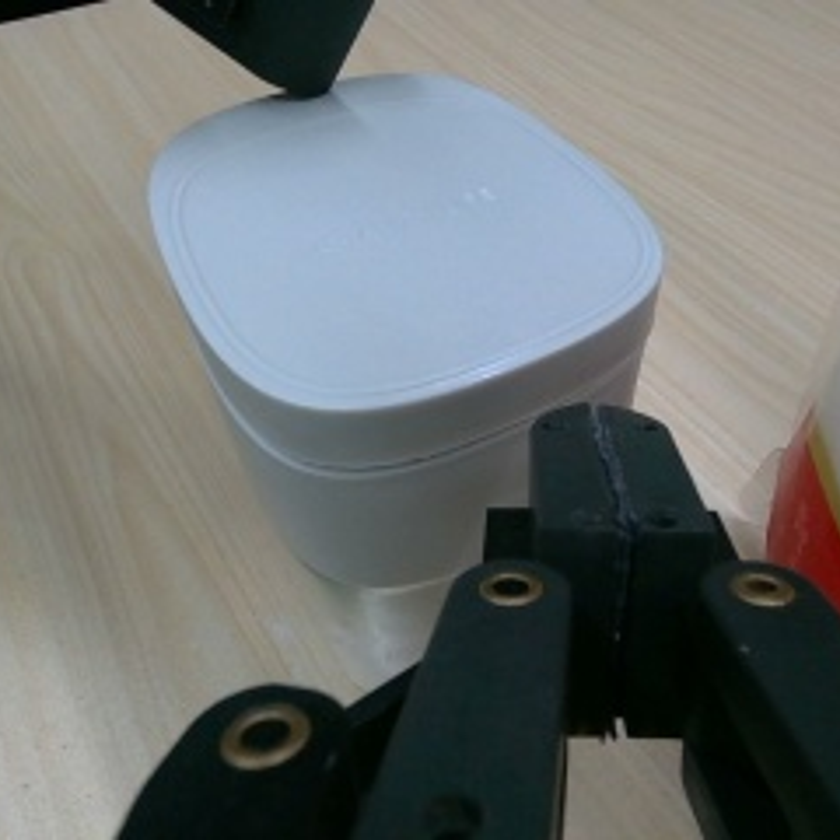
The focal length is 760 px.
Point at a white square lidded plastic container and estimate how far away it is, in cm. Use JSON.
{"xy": [400, 264], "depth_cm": 12.0}
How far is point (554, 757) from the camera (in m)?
0.051
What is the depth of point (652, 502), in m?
0.082
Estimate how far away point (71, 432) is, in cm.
23.6
